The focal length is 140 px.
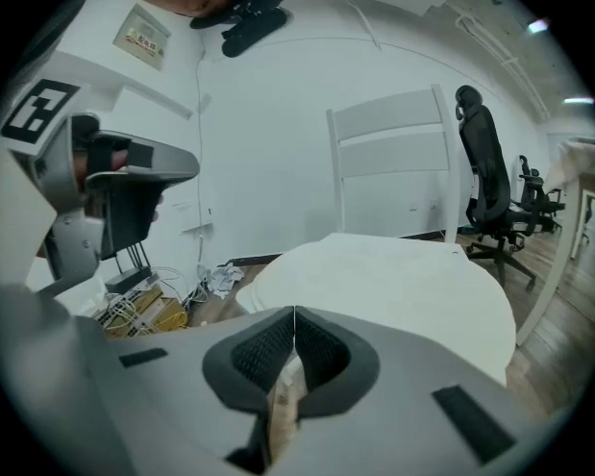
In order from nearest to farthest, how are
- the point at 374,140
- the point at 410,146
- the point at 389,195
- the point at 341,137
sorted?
the point at 410,146
the point at 374,140
the point at 341,137
the point at 389,195

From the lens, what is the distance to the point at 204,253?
99.6 cm

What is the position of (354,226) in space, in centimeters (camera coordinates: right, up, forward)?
(45.8, 9.3, 112.9)

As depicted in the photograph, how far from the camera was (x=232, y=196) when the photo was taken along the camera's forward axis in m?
1.09

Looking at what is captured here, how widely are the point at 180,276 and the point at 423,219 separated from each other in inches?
77.50

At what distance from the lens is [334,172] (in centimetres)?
43.3

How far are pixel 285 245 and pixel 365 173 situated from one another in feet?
2.99

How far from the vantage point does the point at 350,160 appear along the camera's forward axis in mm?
390

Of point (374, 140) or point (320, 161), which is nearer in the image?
point (374, 140)

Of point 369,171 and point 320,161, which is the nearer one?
point 369,171

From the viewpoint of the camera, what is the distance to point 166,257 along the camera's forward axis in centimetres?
67.4

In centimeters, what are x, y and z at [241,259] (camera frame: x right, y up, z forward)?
(-49.9, -19.0, 124.3)

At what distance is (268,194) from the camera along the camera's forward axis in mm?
1080

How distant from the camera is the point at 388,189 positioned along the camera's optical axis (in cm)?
103.2

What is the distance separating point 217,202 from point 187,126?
2.251 ft

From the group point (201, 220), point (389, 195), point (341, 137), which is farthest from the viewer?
point (389, 195)

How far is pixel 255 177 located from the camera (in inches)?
41.08

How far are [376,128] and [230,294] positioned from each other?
111.4cm

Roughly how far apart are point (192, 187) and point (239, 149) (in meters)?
0.46

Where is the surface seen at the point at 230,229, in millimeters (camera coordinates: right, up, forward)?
(-573, 74, 1169)

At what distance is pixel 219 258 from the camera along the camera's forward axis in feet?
3.81

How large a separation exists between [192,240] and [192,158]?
1018 millimetres

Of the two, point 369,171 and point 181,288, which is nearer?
point 369,171
